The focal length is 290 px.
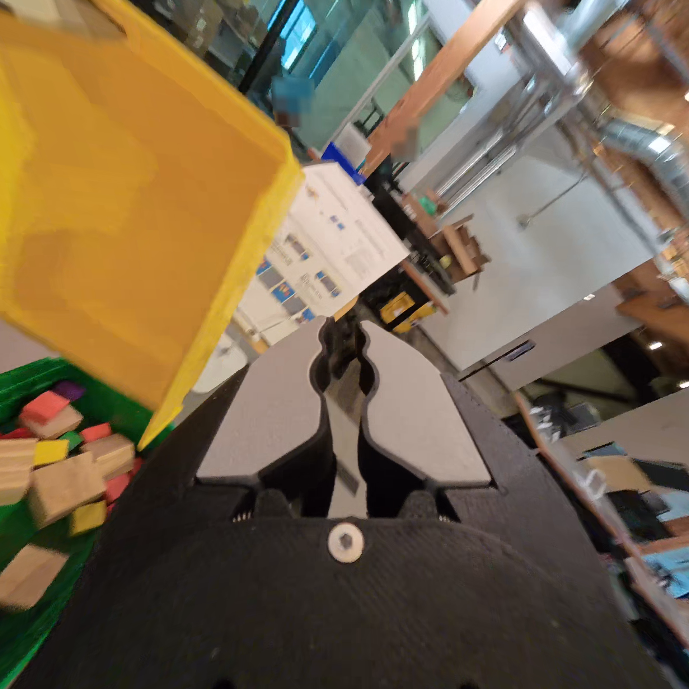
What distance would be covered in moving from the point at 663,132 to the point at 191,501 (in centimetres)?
365.4

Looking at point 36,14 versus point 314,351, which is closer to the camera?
point 314,351

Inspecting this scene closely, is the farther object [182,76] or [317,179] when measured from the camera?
[317,179]

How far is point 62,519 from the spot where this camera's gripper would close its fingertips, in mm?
428

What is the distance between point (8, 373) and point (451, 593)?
0.442 m

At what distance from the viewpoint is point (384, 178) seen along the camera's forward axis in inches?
112.67

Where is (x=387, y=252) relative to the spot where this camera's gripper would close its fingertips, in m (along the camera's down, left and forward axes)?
(-0.202, -0.099, 0.521)

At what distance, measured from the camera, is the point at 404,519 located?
0.053 meters

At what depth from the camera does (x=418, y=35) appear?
10.300 ft

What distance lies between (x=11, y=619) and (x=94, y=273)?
334mm

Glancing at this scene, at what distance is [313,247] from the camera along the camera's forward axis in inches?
21.99

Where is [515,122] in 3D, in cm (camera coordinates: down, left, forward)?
(-245.6, -189.2, 319.8)

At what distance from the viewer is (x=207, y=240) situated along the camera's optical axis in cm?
26.9

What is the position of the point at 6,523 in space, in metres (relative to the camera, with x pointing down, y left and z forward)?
(0.187, 0.353, 0.302)

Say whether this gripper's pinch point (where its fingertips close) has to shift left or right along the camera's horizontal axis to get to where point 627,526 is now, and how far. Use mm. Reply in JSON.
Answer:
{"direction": "right", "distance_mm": 2651}

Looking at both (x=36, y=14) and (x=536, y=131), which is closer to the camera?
(x=36, y=14)

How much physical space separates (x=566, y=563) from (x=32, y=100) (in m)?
0.386

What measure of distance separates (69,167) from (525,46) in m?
3.367

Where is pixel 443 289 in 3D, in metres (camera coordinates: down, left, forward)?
(-0.378, -0.680, 1.995)

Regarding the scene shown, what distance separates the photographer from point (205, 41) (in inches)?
180.58

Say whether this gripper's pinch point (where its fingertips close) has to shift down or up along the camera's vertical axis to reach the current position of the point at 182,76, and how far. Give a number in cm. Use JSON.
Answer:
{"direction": "up", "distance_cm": 16.6}

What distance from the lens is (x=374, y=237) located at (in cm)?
65.8

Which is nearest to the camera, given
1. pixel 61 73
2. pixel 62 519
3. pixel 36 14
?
pixel 36 14

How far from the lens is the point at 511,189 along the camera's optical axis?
12.610ft

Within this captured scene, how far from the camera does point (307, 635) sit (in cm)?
4.0

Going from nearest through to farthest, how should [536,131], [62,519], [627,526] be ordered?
[62,519] < [627,526] < [536,131]

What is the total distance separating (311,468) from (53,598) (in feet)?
1.403
